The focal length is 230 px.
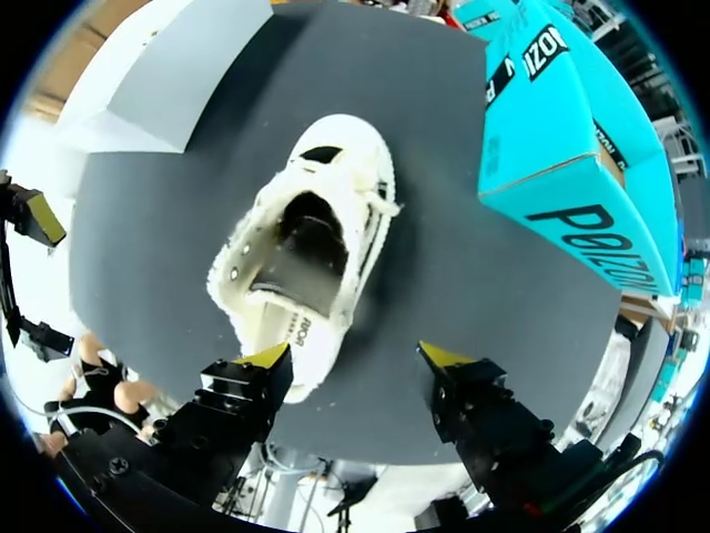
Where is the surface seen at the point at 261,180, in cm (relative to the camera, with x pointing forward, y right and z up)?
(21.9, -9.6, 8.5)

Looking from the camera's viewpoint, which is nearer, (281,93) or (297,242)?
(297,242)

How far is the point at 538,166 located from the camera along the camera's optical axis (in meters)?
0.120

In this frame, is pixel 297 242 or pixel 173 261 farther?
pixel 173 261

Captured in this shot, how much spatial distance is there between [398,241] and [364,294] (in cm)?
6.1

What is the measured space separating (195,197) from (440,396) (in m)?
0.290

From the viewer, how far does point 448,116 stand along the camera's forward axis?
215 mm

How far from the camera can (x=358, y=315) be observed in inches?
8.88

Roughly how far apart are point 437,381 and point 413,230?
0.161 m

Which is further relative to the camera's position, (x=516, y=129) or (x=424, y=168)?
(x=424, y=168)

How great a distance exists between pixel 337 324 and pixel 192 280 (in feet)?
0.665

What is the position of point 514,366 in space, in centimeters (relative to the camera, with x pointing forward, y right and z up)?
(23.2, 20.7, -13.5)

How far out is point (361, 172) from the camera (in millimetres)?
143

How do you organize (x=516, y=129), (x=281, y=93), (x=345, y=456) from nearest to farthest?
(x=516, y=129), (x=281, y=93), (x=345, y=456)

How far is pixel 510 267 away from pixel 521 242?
0.033 metres

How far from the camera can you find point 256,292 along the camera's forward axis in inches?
5.17

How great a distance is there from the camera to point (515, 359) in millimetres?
231

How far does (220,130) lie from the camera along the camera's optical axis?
0.704 feet

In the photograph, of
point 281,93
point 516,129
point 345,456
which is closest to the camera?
point 516,129

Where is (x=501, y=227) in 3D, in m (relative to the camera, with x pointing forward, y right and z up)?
(0.222, 0.163, 0.040)

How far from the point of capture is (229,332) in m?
0.227

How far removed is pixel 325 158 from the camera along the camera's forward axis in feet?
0.522

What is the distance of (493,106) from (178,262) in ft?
1.359
